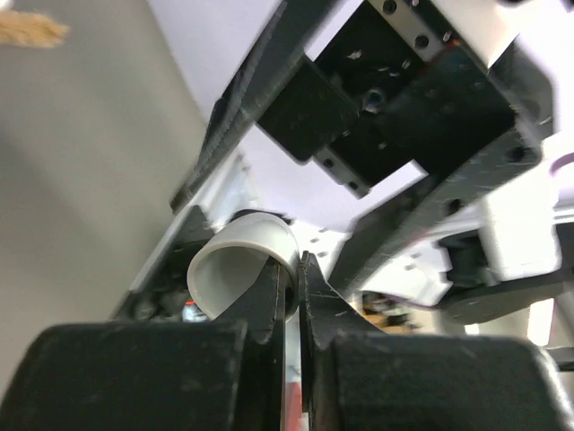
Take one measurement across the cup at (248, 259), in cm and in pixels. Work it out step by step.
Physical size ≈ 4.6 cm
Endpoints: (188, 282), (296, 241)
Apparent size = √((296 - 188)² + (282 - 241)²) = 116 px
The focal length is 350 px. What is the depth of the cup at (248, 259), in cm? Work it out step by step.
Depth = focal length · physical size / apparent size = 350 · 4.6 / 116 = 13.9 cm
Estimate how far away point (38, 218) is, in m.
0.295
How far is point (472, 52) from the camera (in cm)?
14.4
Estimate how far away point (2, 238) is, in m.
0.265
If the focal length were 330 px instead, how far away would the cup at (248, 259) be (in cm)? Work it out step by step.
Depth = focal length · physical size / apparent size = 330 · 4.6 / 116 = 13.1 cm
